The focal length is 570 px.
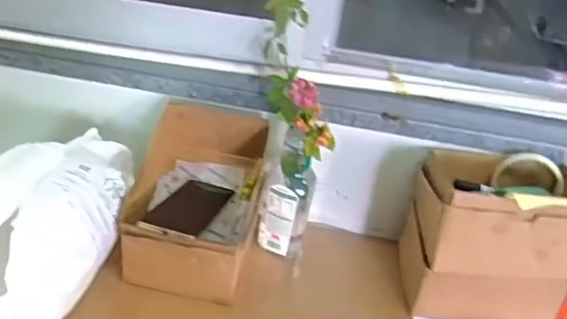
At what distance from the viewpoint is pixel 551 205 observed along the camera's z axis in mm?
642

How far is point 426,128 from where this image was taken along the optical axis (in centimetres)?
79.4

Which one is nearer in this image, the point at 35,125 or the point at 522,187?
the point at 522,187

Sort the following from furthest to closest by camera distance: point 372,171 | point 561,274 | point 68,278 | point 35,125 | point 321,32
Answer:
point 35,125 → point 372,171 → point 321,32 → point 561,274 → point 68,278

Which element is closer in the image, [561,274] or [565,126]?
[561,274]

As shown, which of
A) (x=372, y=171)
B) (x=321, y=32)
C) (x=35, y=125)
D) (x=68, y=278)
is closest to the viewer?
(x=68, y=278)

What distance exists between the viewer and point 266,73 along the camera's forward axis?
750 mm

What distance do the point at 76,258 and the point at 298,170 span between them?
300mm

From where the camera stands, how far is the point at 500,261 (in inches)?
27.19

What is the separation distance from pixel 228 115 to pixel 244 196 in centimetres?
11.6

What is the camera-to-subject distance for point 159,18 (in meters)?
0.798

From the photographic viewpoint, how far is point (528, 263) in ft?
2.242

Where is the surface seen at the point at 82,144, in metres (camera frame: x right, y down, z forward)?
(-0.266, -0.020, 0.754)

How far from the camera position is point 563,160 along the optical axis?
773 millimetres

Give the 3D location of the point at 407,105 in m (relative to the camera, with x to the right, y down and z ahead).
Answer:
(0.166, -0.073, 0.779)

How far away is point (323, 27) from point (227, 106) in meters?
0.171

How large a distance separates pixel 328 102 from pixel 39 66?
1.379 ft

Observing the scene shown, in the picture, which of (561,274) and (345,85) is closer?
(561,274)

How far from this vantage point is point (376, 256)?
866 millimetres

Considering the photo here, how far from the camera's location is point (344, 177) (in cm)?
84.3

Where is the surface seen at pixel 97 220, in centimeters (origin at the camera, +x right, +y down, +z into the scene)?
(-21.2, 7.0, 64.9)

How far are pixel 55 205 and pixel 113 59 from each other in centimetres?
29.3

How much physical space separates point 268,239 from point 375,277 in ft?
0.580
